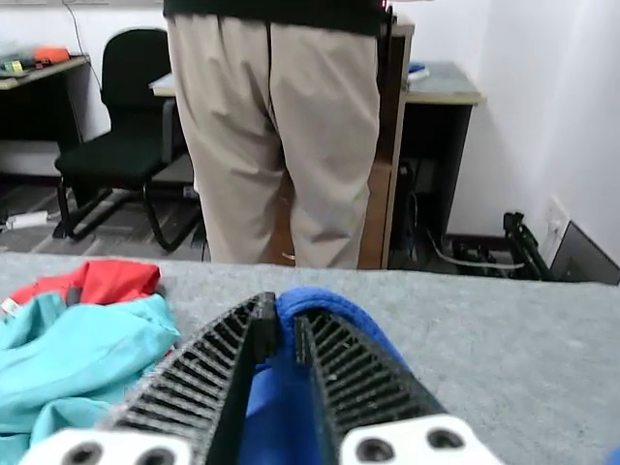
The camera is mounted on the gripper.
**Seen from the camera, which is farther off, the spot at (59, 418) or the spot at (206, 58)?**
The spot at (206, 58).

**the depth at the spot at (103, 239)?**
Roughly 73.8 inches.

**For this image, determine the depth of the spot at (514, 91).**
Roughly 48.6 inches.

